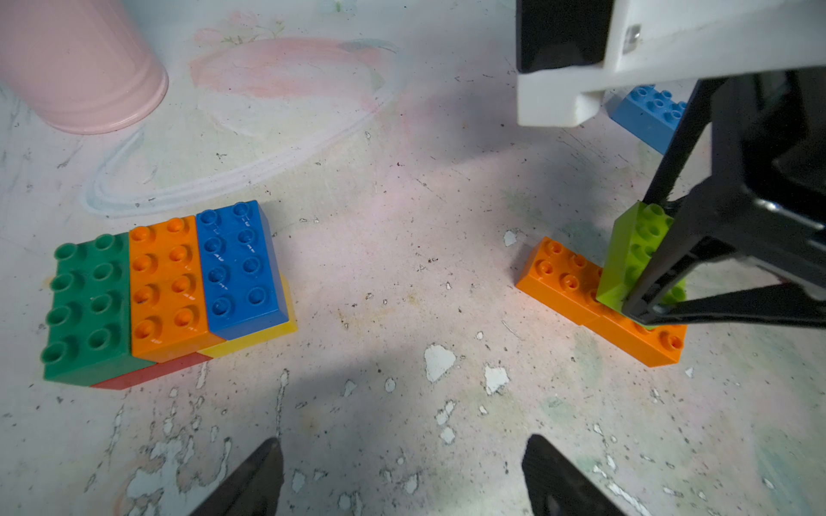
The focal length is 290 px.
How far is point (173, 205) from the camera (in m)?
0.199
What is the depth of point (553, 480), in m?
0.075
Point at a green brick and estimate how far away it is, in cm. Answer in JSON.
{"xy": [641, 226], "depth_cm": 15.2}
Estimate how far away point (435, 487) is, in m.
0.150
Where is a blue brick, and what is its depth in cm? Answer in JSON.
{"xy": [242, 280], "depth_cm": 14.3}
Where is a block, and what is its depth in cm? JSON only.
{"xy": [170, 327], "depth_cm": 13.3}
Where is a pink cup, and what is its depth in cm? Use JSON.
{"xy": [81, 67], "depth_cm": 18.6}
